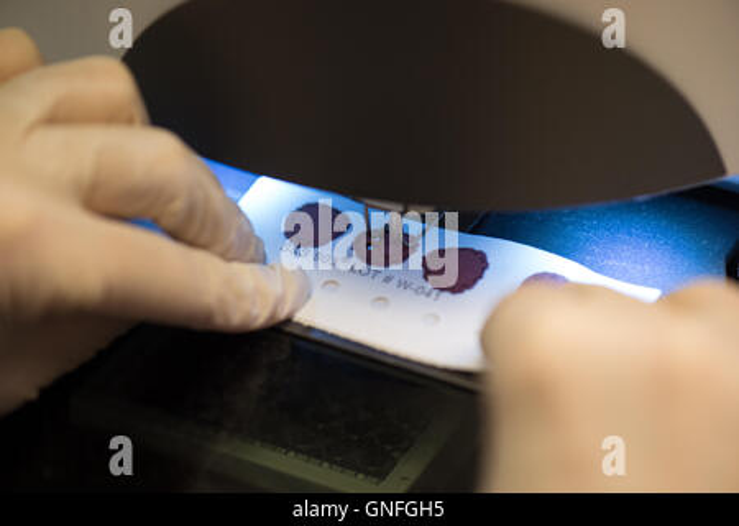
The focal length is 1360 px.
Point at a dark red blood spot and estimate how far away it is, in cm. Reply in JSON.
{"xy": [316, 229], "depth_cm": 26.7}
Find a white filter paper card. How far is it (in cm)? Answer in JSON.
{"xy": [404, 290], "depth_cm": 25.6}
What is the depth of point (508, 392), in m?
0.21
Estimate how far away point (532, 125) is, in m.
0.21
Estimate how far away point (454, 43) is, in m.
0.21
